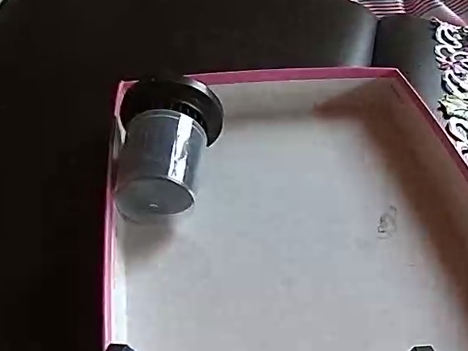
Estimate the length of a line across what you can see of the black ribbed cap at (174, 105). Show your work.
Real size: about 5.6 cm
Edges: (124, 96), (223, 115)
Apparent size = sqrt((223 - 124)^2 + (115 - 96)^2) = 101 px
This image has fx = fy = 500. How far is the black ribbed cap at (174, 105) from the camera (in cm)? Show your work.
Distance = focal length * real size / apparent size = 500 * 5.6 / 101 = 27.7 cm
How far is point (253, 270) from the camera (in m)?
0.243
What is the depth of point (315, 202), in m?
0.277
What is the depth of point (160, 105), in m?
0.253
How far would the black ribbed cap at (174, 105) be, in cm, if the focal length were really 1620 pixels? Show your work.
Distance = focal length * real size / apparent size = 1620 * 5.6 / 101 = 89.8 cm
